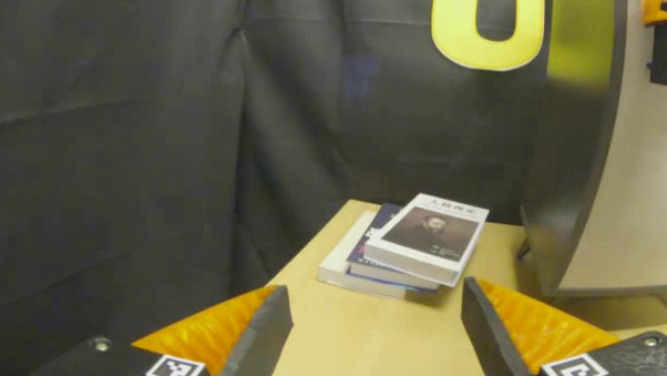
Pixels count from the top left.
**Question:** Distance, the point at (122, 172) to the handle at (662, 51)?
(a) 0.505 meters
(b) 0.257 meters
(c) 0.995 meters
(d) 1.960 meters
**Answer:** c

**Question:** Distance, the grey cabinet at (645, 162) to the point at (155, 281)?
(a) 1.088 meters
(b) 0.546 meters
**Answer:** a

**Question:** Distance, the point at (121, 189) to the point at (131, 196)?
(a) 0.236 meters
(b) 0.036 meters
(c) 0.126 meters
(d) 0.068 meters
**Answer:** b

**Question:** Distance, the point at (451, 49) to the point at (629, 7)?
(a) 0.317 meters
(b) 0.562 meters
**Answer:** b

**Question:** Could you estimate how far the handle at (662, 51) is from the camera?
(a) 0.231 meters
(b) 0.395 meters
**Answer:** a

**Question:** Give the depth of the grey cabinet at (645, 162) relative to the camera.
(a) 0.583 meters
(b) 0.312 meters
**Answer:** b

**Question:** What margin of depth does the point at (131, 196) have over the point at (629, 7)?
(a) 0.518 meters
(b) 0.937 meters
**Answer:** a

